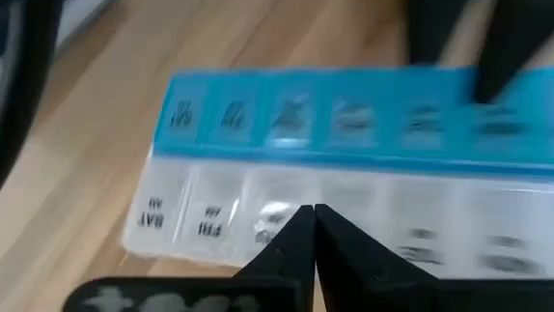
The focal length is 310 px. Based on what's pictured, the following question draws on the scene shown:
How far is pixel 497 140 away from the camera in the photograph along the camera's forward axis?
0.114 metres

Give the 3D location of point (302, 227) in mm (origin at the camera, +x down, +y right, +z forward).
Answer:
(19, 7, 84)

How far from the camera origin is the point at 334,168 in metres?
0.137

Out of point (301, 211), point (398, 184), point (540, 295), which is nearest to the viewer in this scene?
point (540, 295)

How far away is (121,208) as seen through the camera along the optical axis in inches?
7.07

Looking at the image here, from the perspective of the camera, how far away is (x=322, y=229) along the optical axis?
0.279 feet

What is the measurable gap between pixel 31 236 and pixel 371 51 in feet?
0.743

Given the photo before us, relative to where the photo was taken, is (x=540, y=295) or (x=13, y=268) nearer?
(x=540, y=295)

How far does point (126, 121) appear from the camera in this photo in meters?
0.202

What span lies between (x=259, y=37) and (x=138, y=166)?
0.110 m

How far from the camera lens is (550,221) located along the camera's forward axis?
0.349 ft

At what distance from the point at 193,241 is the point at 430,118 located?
12.0 cm

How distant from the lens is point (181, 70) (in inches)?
8.17

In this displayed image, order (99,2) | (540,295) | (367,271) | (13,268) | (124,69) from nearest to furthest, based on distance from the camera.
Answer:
(540,295) < (367,271) < (13,268) < (124,69) < (99,2)

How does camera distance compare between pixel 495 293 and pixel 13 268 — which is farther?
pixel 13 268

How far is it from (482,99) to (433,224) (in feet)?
0.167

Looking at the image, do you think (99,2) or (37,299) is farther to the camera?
(99,2)

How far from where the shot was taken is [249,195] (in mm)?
141

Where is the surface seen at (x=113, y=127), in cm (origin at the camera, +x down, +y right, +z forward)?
(-1.8, -10.4, 20.2)

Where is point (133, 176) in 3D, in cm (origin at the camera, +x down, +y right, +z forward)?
(1.2, -8.4, 18.6)

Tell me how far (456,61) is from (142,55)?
19.9 cm

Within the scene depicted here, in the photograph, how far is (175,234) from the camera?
0.155 m

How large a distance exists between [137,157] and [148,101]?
0.039 m
